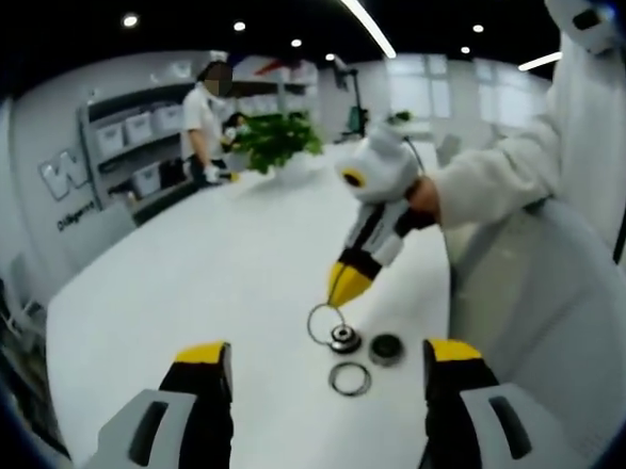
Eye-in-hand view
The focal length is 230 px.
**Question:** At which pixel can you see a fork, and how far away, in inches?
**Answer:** There isn't a fork in this view.

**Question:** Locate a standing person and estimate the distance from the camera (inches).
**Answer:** (203,122), 45.9 inches

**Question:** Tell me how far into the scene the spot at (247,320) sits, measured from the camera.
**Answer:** About 12.8 inches.

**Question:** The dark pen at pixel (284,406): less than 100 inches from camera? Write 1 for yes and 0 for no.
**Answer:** There isn't a dark pen in this view.

